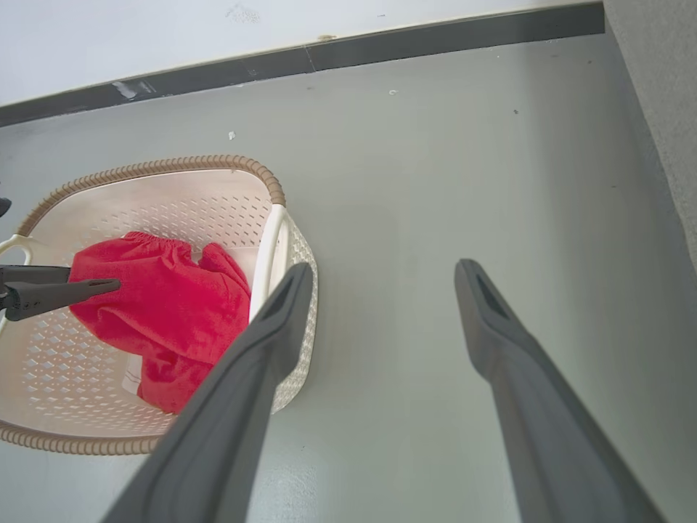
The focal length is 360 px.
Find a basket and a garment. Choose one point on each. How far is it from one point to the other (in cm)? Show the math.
Basket: pixel (42, 396), depth ≈ 30.9 cm
Garment: pixel (171, 318), depth ≈ 32.9 cm
Gap in the image plane ≈ 13.2 cm
Depth gap = 32.9 - 30.9 = 2.0 cm
Total distance = √(gap in the image plane² + depth gap²) = √(13.2² + 2.0²) = 13.4 cm
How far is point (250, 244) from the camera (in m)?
0.411
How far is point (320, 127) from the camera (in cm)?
49.7
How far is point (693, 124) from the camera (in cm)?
21.3
